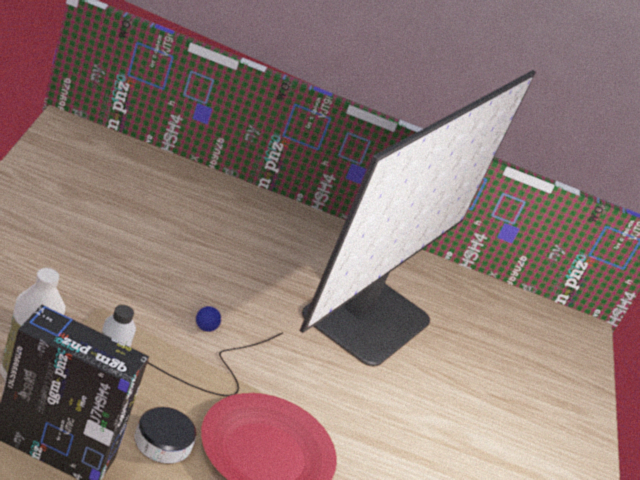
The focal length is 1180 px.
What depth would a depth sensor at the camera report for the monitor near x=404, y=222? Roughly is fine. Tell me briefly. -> Roughly 1.9 m from the viewpoint.
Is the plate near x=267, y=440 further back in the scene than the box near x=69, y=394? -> yep
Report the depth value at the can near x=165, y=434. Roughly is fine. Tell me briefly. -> About 1.7 m.
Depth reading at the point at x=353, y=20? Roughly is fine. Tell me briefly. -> About 4.5 m from the camera.
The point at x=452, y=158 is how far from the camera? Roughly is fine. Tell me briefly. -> Roughly 1.9 m.
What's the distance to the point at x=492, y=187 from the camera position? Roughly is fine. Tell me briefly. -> I'd say 2.2 m.
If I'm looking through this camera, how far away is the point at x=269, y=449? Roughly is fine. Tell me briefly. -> The camera is 1.8 m from the point at x=269, y=449.
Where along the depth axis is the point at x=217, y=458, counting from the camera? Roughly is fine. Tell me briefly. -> Somewhere near 1.7 m.
